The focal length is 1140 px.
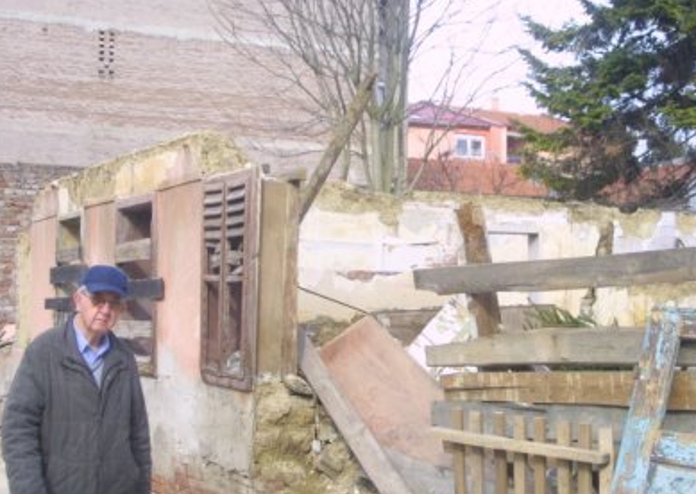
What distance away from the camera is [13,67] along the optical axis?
28593mm

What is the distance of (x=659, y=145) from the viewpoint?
825 inches

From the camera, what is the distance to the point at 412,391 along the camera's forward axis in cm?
747

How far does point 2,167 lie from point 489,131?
3085 cm

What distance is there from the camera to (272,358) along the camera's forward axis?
783cm

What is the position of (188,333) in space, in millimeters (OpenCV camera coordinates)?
(-1258, 693, 9185)

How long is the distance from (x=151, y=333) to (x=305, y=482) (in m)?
2.87

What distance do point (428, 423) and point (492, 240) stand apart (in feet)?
21.4

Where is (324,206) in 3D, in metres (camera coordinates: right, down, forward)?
(-0.23, -0.40, 11.58)

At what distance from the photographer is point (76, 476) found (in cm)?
505

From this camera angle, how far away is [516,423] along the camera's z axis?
18.8ft

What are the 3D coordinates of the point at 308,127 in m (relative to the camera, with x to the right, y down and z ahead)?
(-0.84, -2.58, 25.26)

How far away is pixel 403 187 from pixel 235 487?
37.5ft

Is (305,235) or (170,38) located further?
(170,38)

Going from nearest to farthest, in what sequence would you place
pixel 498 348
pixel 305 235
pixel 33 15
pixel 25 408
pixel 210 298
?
pixel 25 408, pixel 498 348, pixel 210 298, pixel 305 235, pixel 33 15

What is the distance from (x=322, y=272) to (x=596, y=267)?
19.4ft

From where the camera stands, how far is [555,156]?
72.6ft

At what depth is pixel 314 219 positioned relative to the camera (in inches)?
453

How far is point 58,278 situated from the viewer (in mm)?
12750

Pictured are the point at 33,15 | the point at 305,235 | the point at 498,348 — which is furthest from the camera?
the point at 33,15

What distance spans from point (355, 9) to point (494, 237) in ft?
24.9

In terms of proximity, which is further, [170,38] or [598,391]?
[170,38]

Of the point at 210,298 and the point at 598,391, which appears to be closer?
the point at 598,391
